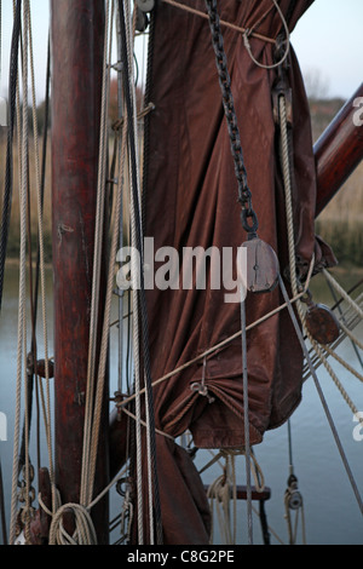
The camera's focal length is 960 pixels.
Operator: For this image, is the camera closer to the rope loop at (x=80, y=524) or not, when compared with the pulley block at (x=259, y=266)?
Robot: Nope
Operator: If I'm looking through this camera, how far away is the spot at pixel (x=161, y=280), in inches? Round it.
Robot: 175 inches
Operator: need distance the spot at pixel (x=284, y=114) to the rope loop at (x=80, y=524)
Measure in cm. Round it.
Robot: 198 centimeters
